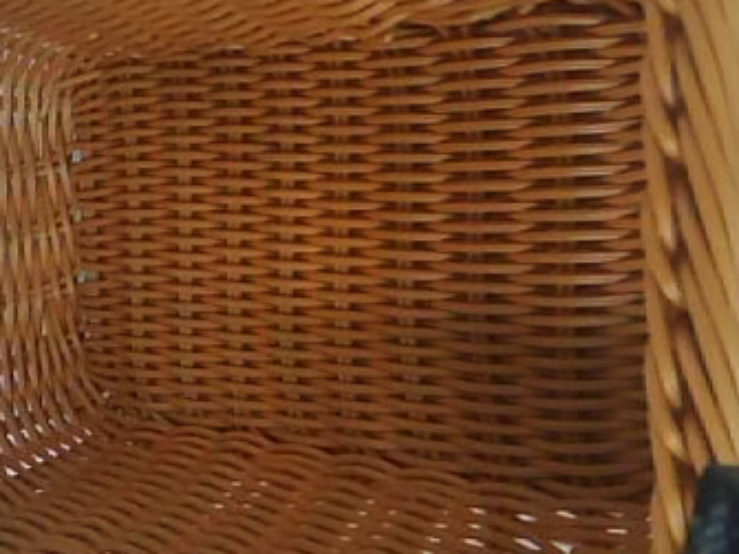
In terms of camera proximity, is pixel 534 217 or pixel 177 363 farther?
pixel 177 363

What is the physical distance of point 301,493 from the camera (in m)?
0.316

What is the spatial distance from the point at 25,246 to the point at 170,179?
0.201ft

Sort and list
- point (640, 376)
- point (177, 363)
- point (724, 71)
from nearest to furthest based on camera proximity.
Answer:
point (724, 71) → point (640, 376) → point (177, 363)

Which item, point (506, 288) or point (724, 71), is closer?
point (724, 71)

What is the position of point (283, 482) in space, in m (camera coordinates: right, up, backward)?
(-0.025, -0.058, -0.322)

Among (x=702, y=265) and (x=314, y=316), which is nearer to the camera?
(x=702, y=265)

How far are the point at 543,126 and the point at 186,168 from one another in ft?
0.402

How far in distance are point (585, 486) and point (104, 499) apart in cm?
14.1

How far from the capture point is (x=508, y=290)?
0.956 feet

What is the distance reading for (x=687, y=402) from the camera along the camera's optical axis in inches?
7.11

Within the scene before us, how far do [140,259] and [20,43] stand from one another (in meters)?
0.080

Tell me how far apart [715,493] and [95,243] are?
0.291 metres

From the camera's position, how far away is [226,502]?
31.9 cm

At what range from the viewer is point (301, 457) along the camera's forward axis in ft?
1.084

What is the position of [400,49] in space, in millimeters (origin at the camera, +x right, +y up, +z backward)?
(8, 62, -305)

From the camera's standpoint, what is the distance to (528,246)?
0.945 ft

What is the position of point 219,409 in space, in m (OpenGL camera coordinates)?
(-0.047, -0.042, -0.354)

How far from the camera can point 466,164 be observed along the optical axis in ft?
0.963

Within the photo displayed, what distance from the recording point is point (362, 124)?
12.43 inches

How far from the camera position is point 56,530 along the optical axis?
1.057 feet

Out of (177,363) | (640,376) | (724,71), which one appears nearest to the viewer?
(724,71)

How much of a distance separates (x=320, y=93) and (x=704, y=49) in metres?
0.162
